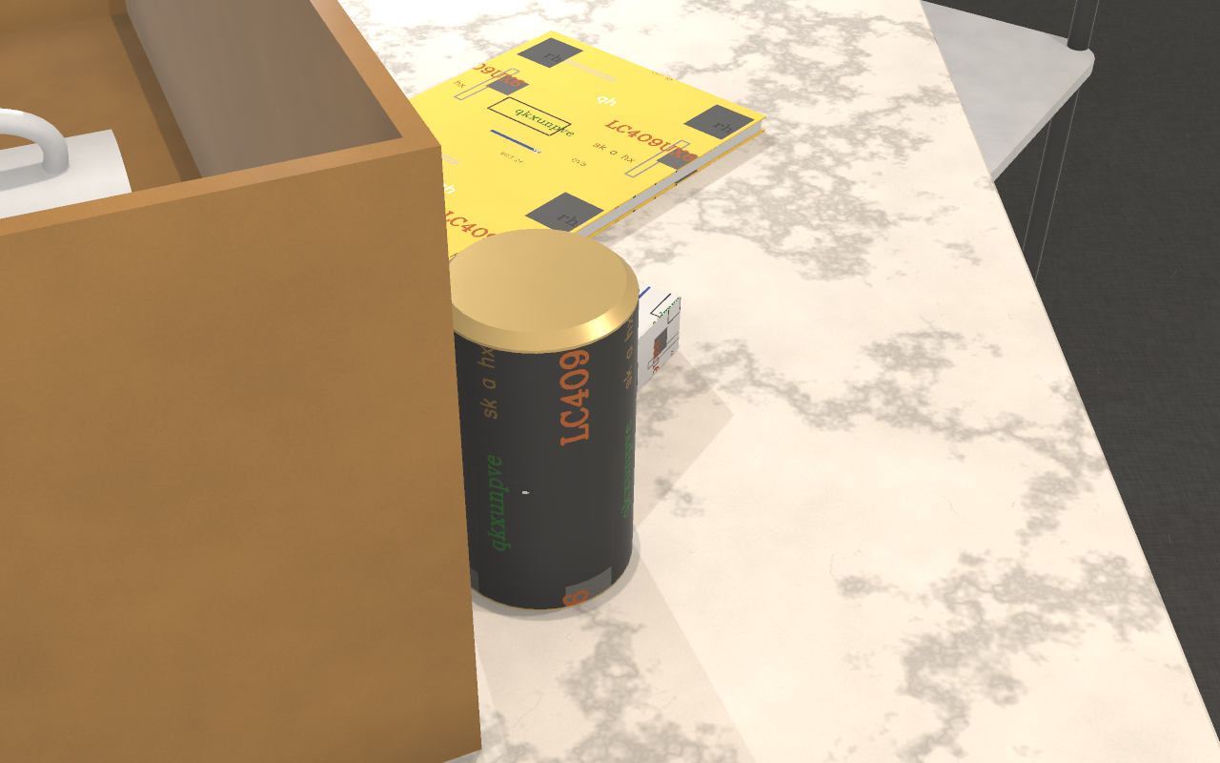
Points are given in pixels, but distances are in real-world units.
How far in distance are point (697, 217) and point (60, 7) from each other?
41.9cm

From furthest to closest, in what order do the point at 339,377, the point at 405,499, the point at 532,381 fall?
the point at 532,381
the point at 405,499
the point at 339,377

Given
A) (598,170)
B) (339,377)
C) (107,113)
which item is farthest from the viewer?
(107,113)

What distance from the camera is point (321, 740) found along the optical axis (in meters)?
0.449

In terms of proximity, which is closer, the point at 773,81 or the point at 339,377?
the point at 339,377

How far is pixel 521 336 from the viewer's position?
1.492 feet

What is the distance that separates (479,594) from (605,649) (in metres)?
0.049

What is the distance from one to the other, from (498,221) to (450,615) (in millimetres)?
308

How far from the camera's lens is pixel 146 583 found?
386 millimetres

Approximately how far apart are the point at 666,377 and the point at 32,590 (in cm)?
31.6

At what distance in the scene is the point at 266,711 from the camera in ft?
1.417

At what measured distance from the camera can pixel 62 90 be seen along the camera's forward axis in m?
0.825

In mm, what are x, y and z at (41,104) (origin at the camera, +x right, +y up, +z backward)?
(-307, 149, -812)

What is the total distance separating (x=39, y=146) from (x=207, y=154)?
90 mm

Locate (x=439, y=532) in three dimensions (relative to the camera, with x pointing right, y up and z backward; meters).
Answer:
(-0.047, -0.042, -0.419)

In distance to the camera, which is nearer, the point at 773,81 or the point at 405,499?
the point at 405,499

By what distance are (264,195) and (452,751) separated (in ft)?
0.705

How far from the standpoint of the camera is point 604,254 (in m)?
0.489

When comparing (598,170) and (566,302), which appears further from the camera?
(598,170)

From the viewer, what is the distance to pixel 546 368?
18.06 inches

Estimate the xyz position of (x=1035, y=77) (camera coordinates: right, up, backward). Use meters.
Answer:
(0.539, 0.384, -1.905)

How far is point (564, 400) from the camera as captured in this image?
468 mm

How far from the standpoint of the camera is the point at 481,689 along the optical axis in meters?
0.503
